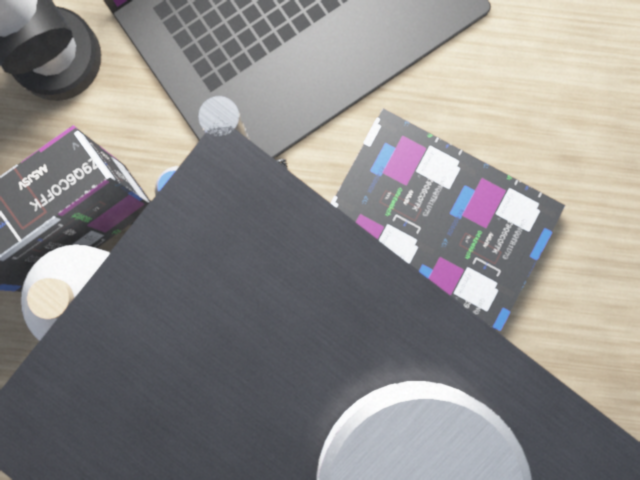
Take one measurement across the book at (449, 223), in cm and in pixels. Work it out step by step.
Actual size ~ 21.3 cm
Endpoints: (349, 170), (532, 268)
Size in pixels = sqrt((532 - 349)**2 + (268 - 170)**2) = 208 px
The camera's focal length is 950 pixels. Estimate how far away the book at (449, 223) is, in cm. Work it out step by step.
Depth = focal length * actual size / size in pixels = 950 * 21.3 / 208 = 97.3 cm
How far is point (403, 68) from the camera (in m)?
1.01
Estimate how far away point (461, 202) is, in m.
0.98
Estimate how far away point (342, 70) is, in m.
1.01
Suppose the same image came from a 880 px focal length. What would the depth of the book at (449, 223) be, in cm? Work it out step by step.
Depth = focal length * actual size / size in pixels = 880 * 21.3 / 208 = 90.1 cm
